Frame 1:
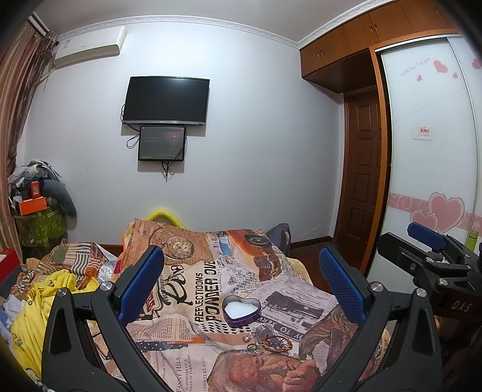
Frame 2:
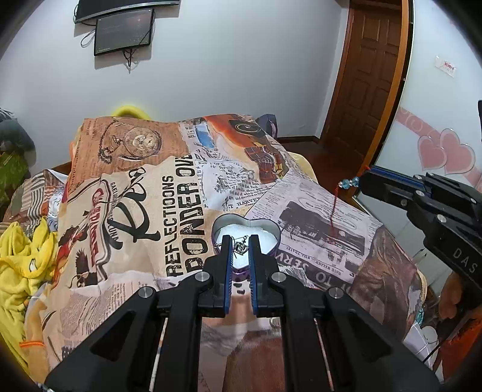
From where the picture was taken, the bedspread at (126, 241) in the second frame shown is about 0.8ft away.
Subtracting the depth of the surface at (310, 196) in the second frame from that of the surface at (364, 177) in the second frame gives -0.9ft.
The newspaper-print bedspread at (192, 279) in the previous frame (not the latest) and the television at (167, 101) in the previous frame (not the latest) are 4.6ft apart.
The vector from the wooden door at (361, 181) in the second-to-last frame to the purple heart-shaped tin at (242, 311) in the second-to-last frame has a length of 6.7ft.
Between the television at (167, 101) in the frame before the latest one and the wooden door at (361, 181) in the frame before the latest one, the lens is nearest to the television.
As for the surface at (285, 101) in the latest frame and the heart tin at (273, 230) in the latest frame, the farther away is the surface at (285, 101) in the latest frame.
